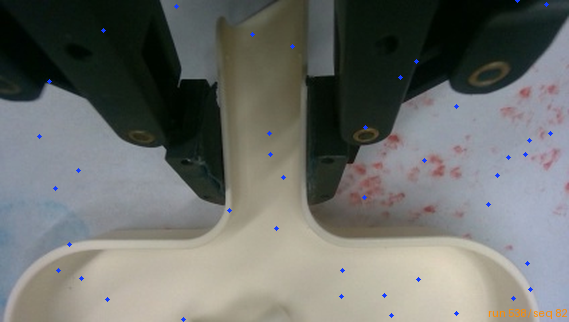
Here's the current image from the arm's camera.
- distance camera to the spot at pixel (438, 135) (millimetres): 111
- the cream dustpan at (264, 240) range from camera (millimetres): 103
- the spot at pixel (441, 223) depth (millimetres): 113
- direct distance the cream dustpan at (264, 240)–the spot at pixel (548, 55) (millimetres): 127
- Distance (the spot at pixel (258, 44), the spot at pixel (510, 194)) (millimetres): 111
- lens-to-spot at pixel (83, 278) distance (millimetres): 102
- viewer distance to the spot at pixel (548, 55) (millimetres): 109
